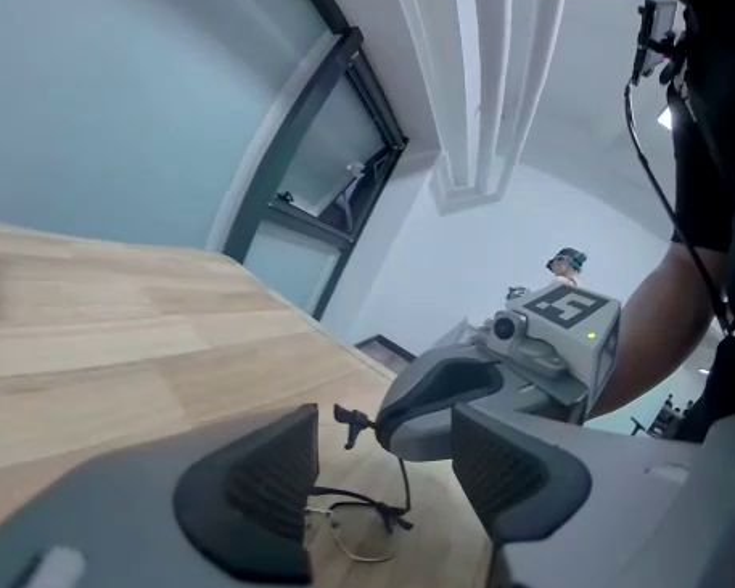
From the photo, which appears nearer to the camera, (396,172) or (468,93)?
(468,93)

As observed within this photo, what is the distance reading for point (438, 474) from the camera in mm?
224

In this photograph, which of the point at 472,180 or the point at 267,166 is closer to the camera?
the point at 267,166

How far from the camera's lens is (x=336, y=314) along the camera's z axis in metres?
1.824

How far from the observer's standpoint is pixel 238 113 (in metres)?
0.722

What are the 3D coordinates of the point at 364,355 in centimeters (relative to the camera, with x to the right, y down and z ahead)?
(-0.7, 11.6, 44.7)

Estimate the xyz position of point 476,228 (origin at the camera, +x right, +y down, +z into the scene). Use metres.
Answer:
(1.175, -0.706, 2.413)

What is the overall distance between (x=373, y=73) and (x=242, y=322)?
142.1 centimetres

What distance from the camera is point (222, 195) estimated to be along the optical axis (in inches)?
34.01

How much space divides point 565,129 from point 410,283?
271.6cm

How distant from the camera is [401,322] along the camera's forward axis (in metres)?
2.685

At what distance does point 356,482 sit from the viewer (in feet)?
0.600

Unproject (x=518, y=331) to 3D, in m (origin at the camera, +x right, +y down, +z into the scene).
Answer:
(0.115, 0.029, 0.165)

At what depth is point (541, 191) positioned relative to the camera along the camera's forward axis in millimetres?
2172

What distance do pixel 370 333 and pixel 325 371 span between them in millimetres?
2140

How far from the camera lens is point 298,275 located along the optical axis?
1555 mm

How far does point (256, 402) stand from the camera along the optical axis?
0.725ft

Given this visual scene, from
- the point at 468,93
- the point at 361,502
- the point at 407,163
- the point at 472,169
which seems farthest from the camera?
the point at 472,169

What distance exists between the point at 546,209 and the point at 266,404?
2978mm

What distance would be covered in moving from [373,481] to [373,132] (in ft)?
6.030

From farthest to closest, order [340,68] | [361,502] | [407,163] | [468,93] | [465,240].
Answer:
[465,240] → [407,163] → [468,93] → [340,68] → [361,502]

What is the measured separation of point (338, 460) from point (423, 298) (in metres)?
2.485

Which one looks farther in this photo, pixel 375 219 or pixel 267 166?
pixel 375 219
